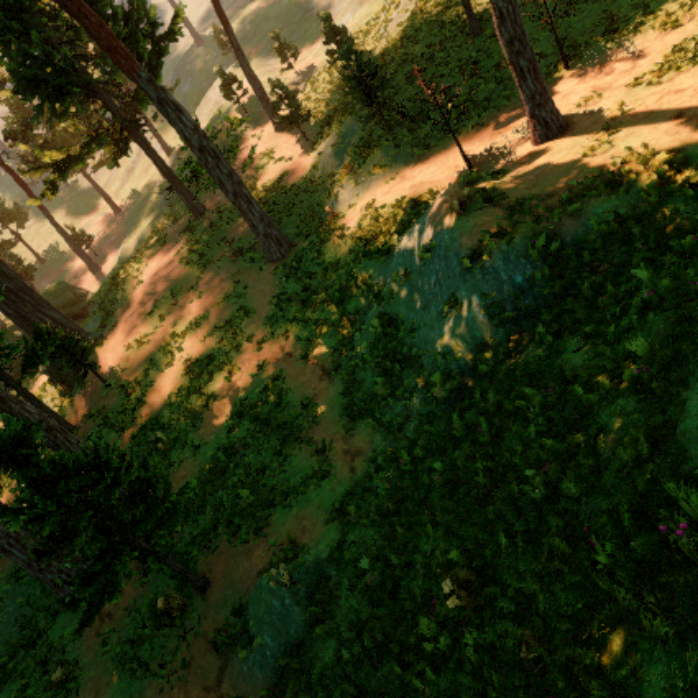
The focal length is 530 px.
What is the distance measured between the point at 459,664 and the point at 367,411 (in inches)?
264

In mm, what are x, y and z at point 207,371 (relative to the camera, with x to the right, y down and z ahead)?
(-5334, 844, 19353)

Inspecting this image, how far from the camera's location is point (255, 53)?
4813 cm

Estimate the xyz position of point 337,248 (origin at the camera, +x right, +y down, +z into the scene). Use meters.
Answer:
(-0.48, -3.60, 18.78)

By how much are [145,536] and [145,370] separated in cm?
1132

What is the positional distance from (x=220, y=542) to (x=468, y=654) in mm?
7930

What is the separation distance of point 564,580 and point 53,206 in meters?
71.8

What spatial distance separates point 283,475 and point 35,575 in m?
7.32

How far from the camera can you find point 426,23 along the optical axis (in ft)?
80.7

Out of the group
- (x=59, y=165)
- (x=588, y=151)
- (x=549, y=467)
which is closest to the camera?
(x=549, y=467)

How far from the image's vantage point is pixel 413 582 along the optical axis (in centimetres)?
886

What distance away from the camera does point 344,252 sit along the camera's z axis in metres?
18.5

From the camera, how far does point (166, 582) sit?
13.0 meters

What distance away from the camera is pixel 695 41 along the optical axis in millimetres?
12562

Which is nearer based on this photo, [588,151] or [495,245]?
[495,245]

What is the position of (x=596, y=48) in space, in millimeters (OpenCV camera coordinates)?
(7475, -9155, 16343)

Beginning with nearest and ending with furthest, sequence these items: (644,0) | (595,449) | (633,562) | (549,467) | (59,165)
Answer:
(633,562) → (595,449) → (549,467) → (644,0) → (59,165)

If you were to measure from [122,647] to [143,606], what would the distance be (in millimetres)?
944

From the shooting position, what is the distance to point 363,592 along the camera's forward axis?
396 inches

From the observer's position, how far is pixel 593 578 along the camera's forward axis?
17.6 feet

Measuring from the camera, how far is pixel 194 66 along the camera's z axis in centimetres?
6205

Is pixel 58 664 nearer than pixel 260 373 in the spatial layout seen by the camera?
Yes

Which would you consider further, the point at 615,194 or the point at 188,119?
the point at 188,119
